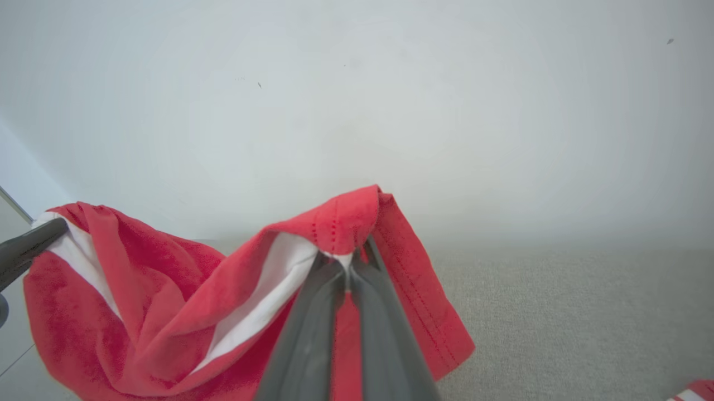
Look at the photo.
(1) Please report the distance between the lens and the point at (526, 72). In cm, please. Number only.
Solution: 36.1
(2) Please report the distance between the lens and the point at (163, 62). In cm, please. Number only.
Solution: 50.1
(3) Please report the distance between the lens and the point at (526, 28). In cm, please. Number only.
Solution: 33.4
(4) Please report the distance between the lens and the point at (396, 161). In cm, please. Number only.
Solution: 49.0
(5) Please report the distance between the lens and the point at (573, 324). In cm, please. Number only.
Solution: 25.5
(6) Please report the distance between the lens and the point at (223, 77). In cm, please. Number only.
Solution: 48.5
